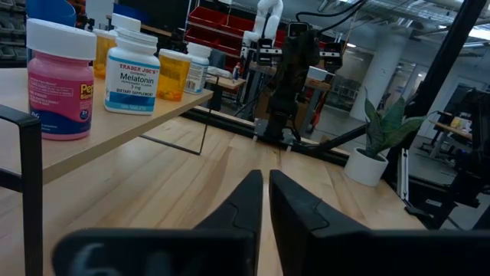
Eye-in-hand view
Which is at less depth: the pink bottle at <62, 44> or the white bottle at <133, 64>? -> The pink bottle, by the look of it.
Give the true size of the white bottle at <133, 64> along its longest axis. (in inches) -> I'd say 3.1in.
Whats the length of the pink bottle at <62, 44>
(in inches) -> About 3.0in.
